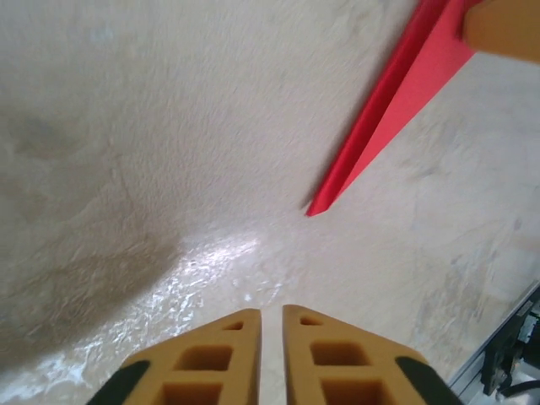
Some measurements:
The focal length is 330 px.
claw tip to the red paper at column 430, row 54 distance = 144mm
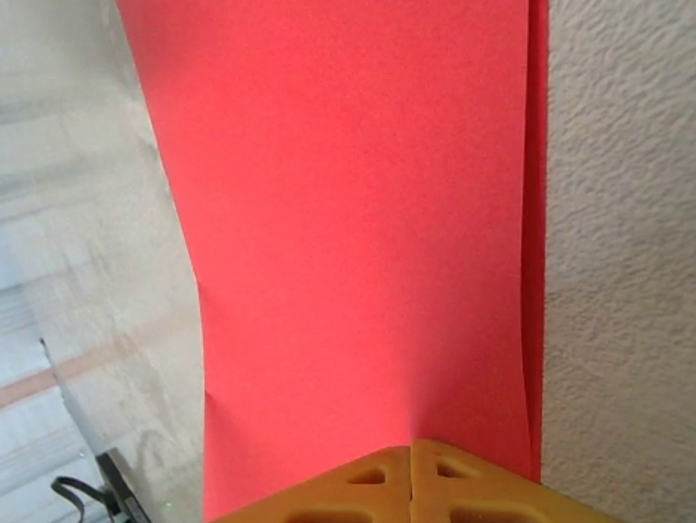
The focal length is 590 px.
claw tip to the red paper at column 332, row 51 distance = 64mm
